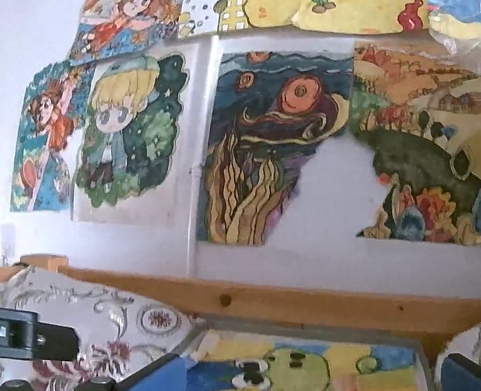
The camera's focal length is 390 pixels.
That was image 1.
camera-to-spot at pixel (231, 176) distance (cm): 72.5
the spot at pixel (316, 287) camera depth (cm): 65.9
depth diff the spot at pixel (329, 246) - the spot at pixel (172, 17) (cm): -14.0
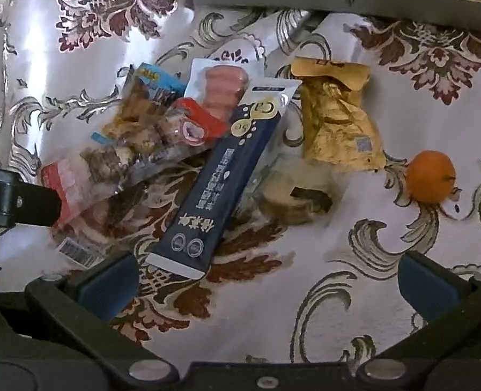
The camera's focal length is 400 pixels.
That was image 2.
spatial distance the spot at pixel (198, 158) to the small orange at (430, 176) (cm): 16.8
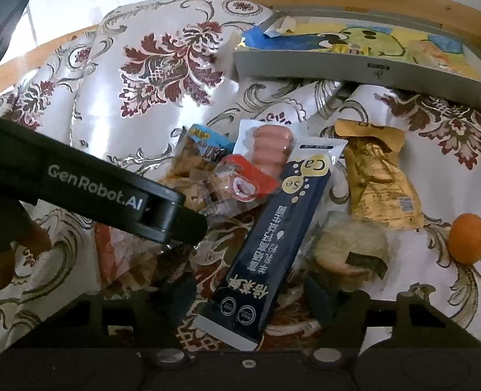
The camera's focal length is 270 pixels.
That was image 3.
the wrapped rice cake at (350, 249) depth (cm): 14.8
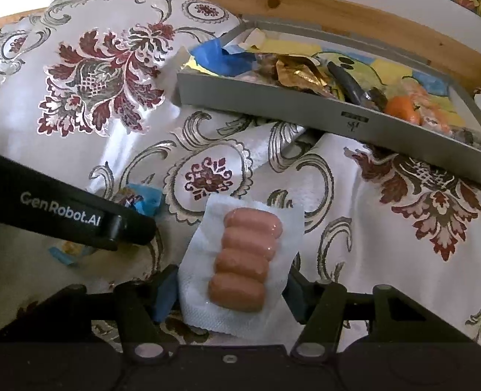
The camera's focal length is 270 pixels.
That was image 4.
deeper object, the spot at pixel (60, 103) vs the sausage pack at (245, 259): spot at pixel (60, 103)
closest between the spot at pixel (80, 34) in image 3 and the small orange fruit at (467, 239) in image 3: small orange fruit at (467, 239) in image 3
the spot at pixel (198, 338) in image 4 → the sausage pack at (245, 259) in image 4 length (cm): 4.8
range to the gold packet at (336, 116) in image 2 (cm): 29.8
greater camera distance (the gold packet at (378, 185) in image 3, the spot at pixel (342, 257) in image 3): gold packet at (378, 185) in image 3
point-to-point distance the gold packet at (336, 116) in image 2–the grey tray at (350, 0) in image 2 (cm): 12.4
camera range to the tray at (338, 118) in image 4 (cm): 21.8
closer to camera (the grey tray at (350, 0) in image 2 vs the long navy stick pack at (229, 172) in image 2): long navy stick pack
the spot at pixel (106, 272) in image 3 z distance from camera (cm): 16.9
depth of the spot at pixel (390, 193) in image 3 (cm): 18.6
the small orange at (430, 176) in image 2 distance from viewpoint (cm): 24.3
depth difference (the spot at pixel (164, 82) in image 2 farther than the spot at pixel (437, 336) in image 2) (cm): 28.1
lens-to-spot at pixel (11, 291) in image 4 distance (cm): 12.4
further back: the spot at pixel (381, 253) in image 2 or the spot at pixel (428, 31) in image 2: spot at pixel (428, 31) in image 2
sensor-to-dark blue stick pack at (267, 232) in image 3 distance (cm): 17.4
